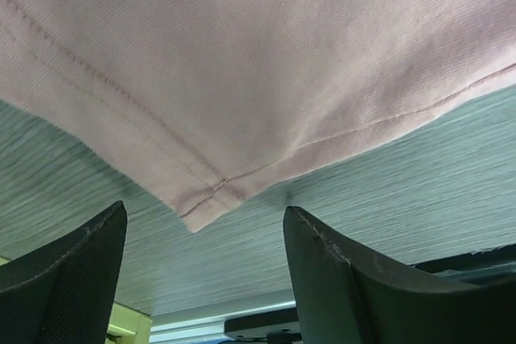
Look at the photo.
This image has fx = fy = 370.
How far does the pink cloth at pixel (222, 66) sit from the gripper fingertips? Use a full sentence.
Measured from the fingertips, the pink cloth at pixel (222, 66) is 6.7 cm away.
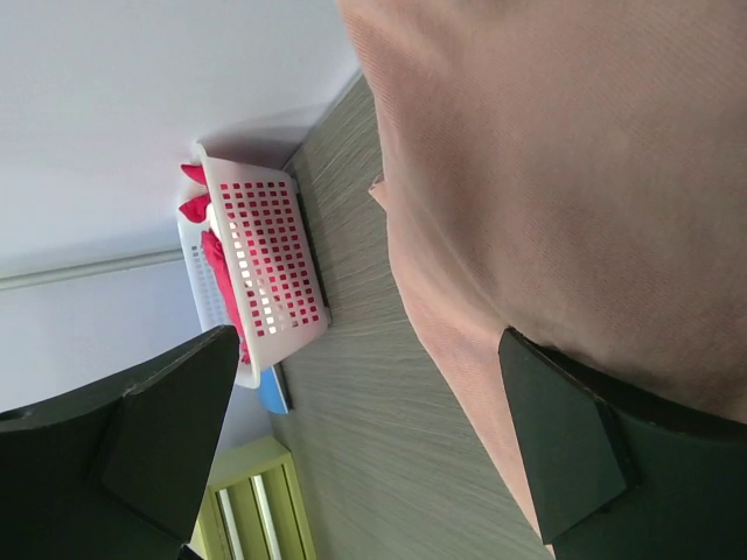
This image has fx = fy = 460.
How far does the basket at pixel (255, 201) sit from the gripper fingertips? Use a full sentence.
Measured from the fingertips, the basket at pixel (255, 201) is 37.3 cm away.
